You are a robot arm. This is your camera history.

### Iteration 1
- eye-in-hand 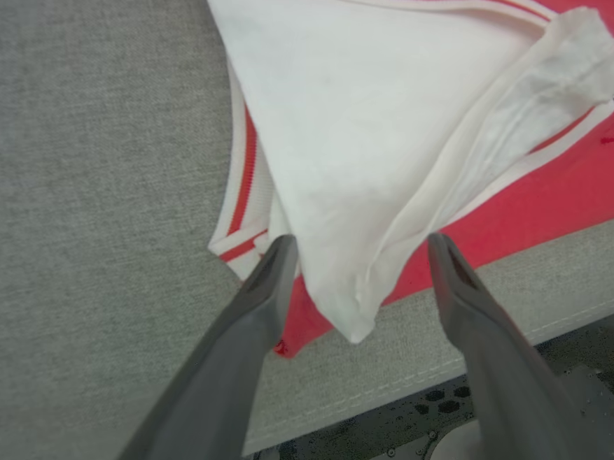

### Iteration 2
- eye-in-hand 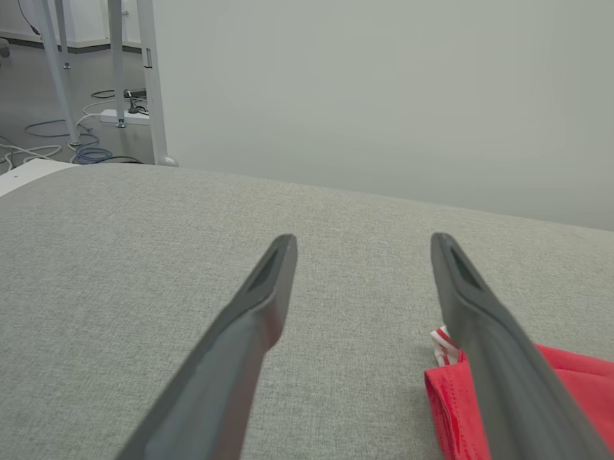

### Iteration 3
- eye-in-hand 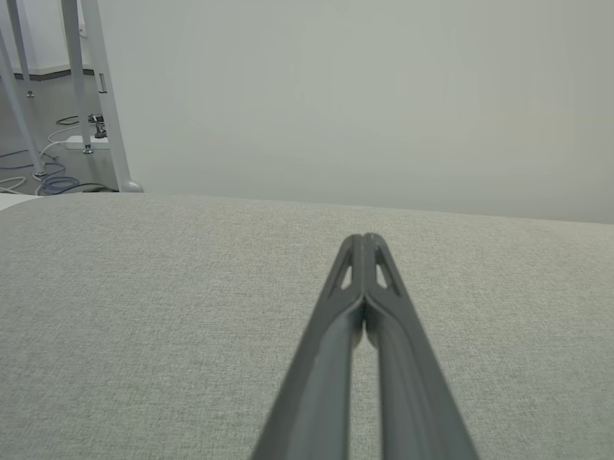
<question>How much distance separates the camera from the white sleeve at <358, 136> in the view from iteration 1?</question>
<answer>122 mm.</answer>
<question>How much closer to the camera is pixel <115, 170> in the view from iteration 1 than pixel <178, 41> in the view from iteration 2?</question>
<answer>513 mm.</answer>
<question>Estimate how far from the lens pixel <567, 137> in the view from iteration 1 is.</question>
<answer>125 mm.</answer>
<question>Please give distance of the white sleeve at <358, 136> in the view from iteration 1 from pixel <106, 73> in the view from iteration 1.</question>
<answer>89 mm.</answer>
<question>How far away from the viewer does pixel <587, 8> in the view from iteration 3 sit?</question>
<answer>487 mm.</answer>
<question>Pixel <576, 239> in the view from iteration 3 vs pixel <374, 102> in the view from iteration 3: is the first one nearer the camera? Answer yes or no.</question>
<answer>Yes.</answer>
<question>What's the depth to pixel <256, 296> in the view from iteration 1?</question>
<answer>81 mm.</answer>
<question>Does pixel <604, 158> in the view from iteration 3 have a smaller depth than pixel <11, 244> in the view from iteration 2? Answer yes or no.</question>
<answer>No.</answer>
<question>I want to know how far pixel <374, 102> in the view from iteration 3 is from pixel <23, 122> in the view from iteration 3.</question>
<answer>1286 mm.</answer>
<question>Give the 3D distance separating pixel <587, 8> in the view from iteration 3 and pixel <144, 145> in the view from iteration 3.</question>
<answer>839 mm.</answer>
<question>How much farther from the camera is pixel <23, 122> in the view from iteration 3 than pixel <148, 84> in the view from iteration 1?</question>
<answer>1140 mm.</answer>
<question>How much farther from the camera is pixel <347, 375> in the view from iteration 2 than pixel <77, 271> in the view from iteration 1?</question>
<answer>108 mm.</answer>
